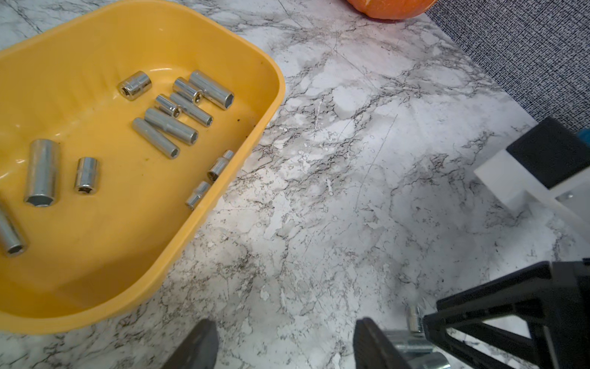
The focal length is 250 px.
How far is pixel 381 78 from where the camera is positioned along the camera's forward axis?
0.386m

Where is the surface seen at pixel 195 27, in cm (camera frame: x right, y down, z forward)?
(-9.4, -13.8, 23.2)

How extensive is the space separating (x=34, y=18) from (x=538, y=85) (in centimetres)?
76.7

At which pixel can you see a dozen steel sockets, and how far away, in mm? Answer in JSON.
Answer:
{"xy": [166, 121], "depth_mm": 217}

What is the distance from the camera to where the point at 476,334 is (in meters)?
0.173

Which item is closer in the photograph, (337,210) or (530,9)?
(337,210)

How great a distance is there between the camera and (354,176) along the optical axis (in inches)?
10.87

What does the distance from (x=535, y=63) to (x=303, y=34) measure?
452mm

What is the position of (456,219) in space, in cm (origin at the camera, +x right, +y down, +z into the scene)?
(18.1, 3.7, 29.4)

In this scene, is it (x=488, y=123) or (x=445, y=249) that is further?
(x=488, y=123)

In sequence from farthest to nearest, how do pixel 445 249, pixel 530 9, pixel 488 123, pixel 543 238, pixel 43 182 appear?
pixel 530 9 → pixel 488 123 → pixel 543 238 → pixel 445 249 → pixel 43 182

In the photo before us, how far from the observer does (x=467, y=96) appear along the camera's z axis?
443 millimetres

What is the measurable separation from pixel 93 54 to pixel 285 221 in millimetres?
202

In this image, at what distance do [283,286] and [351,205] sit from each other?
104 millimetres

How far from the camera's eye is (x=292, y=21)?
1.257ft

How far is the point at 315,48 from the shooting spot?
369 millimetres

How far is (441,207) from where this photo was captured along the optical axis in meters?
0.296

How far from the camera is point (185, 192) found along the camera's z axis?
0.669 feet
